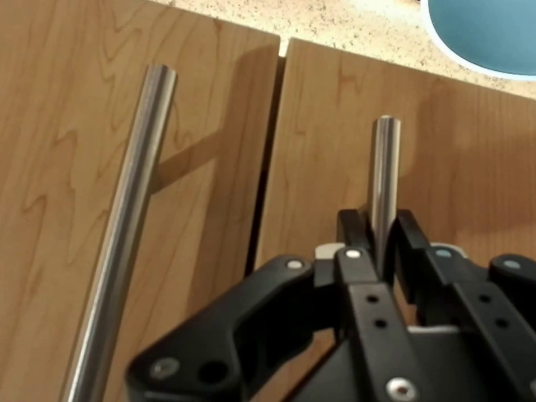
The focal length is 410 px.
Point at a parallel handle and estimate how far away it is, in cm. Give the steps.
Location: (126, 222)
Edge pixels: (106, 232), (137, 239)
Size in pixels = √((137 − 106)² + (239 − 232)²) = 32 px
Real size ≈ 1.1 cm
Depth = focal length × real size / size in pixels = 410 × 1.1 / 32 = 14.1 cm
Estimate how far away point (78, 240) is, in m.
0.164
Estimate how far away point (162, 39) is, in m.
0.194
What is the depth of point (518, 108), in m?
0.234
